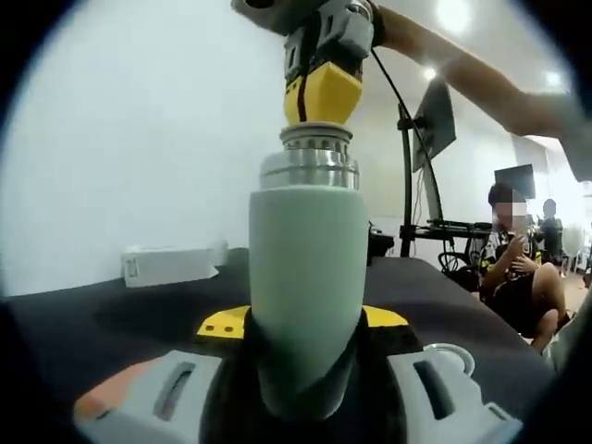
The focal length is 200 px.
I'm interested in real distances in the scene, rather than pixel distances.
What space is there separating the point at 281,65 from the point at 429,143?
3.629 feet

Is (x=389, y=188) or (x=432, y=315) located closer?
(x=432, y=315)

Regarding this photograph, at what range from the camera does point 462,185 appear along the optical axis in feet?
6.24

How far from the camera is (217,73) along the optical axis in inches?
20.29

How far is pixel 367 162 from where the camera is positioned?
7.362 ft

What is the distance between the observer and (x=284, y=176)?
76 millimetres

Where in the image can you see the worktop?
(92, 314)

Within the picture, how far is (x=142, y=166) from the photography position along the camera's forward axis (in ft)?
1.08

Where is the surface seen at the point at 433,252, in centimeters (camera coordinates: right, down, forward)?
(168.5, 38.4, 203.9)

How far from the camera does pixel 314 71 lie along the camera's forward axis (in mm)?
84

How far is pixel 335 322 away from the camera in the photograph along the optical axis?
0.08m

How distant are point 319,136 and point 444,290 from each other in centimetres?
37.8

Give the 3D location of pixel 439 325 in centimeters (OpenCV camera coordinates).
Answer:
(18.1, 13.4, 17.8)

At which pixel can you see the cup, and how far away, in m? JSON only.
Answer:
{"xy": [305, 277], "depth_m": 0.072}

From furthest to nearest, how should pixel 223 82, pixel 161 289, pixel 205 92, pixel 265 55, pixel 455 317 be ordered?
pixel 265 55 → pixel 223 82 → pixel 205 92 → pixel 161 289 → pixel 455 317

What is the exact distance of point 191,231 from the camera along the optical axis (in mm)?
505

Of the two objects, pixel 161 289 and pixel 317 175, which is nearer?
pixel 317 175

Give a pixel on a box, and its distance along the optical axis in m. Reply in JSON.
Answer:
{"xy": [171, 264], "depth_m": 0.296}

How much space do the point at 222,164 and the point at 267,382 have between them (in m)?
0.68

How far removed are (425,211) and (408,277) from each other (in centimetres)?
215.6
